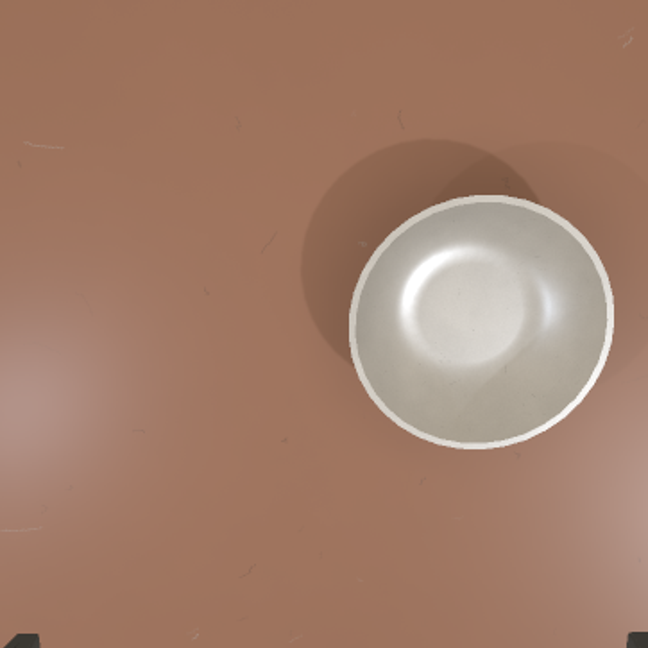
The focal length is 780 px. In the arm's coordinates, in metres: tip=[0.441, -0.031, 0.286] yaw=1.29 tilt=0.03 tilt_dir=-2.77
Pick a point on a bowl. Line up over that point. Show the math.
Bowl: pixel (480, 321)
Spot straight below the gripper: (338, 314)
Offset right in the image ≈ 0.067 m
Offset up in the image ≈ -0.002 m
Image right, in the arm's axes = (cos(yaw), sin(yaw)) = (cos(1.29), sin(1.29)) = (0.277, 0.961)
Image up, in the arm's axes = (-sin(yaw), cos(yaw)) = (-0.961, 0.277)
Move = offset right · image right + offset up · image up = 0.067 · (0.277, 0.961) + (-0.002) · (-0.961, 0.277) = (0.020, 0.064) m
Goal = tip + move = (0.441, -0.031) + (0.020, 0.064) = (0.461, 0.033) m
Distance to move = √(0.020² + 0.064²) = 0.067 m
Lined up before moving (within 0.02 m)? 0.067 ≥ 0.02, so no
